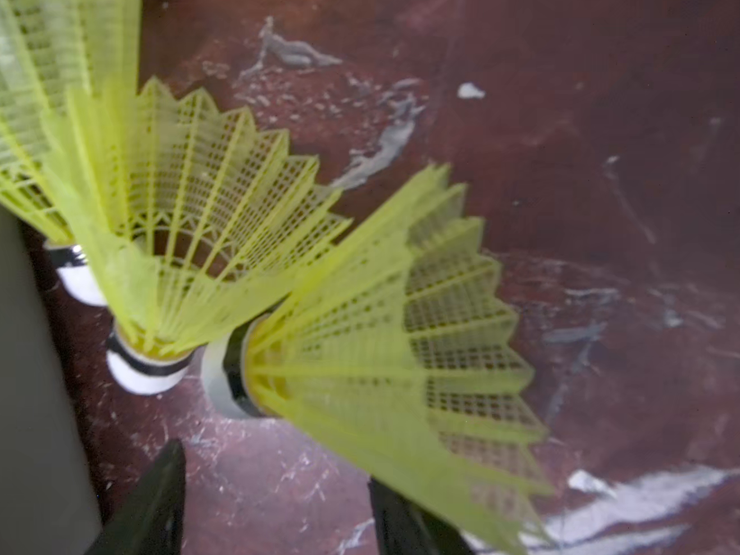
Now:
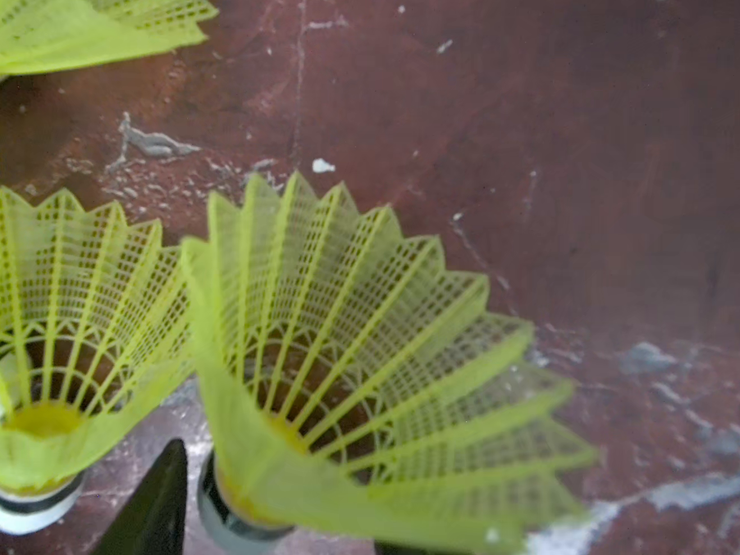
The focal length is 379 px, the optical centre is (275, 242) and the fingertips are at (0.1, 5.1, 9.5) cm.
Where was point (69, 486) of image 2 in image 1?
[179, 363]
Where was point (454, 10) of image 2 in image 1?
out of view
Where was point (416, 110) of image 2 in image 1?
[590, 38]
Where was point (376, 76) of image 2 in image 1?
out of view
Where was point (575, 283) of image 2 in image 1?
[734, 246]
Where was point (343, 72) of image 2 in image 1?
out of view
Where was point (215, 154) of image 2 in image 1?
[356, 68]
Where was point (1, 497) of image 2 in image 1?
[127, 353]
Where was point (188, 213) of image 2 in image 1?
[318, 127]
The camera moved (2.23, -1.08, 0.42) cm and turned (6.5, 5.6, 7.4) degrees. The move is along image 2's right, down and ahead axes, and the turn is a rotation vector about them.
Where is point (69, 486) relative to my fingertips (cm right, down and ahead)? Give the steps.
In image 1: (179, 363)
Lens distortion: small
Corrected for the turn = (179, 363) rotated by (-6.5, -5.6, -7.4) degrees = (154, 432)
Disparity in x = 154 - 69 = 85 px
Pixels from centre = 154 - 275 = -121 px
Depth = (focal length · move right - pixels from centre · move ahead) / disparity = (379 · 2.23 - (-121) · 0.42) / 85 = (845.17 - (-50.82)) / 85 = 895.99 / 85 = 10.5 cm
Right of the camera ≈ -5.7 cm
Down from the camera ≈ 6.3 cm
Offset = (right, down, depth) - fingertips = (-5.7, 6.3, 10.5) - (0.1, 5.1, 9.5) = (-5.8, 1.2, 1.0) cm
Would closing now pinch that exact spot? no
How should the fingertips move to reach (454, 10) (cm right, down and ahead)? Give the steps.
In image 1: out of view, so can't triangulate
Depth by eye ≈ 8.7 cm
Right of the camera ≈ 4.1 cm
Down from the camera ≈ -5.0 cm
Offset = (right, down, depth) - fingertips = (4.1, -5.0, 8.7) - (0.1, 5.1, 9.5) = (4.0, -10.1, -0.8) cm
Would closing now pinch that exact spot? no
